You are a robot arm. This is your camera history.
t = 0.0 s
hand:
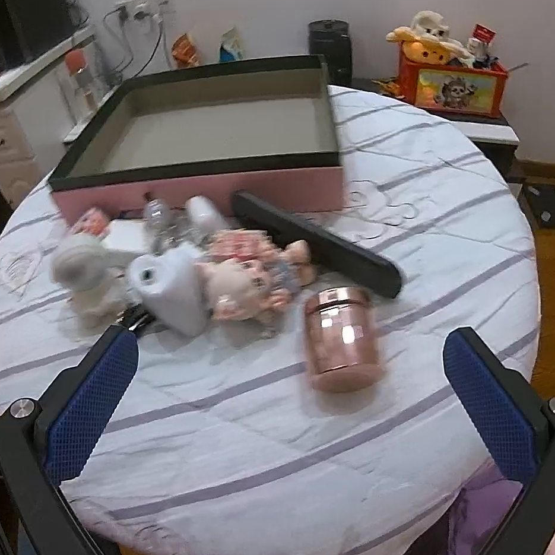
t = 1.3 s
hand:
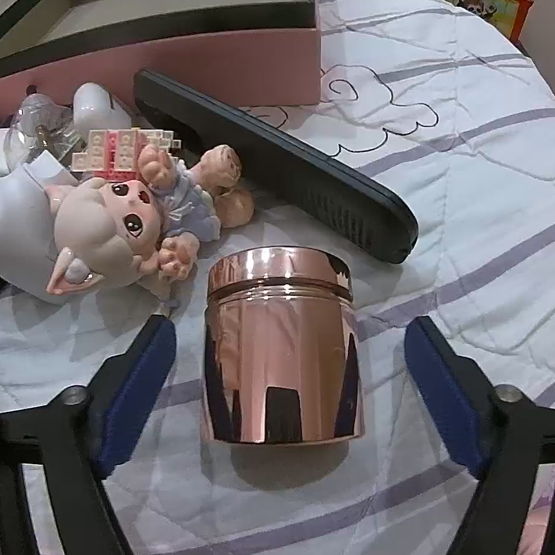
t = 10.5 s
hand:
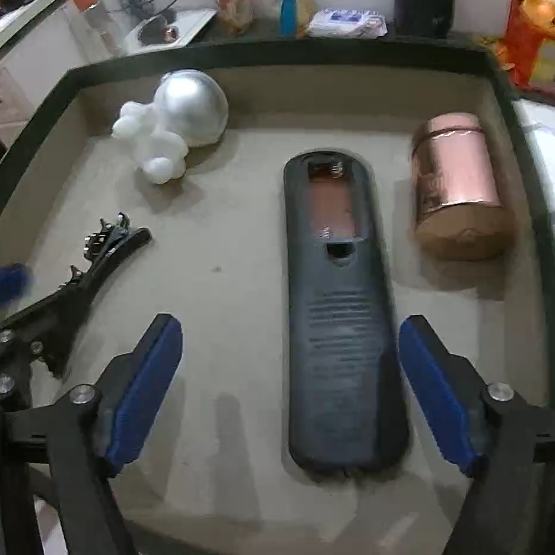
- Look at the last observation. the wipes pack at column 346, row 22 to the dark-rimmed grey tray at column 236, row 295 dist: 870 millimeters
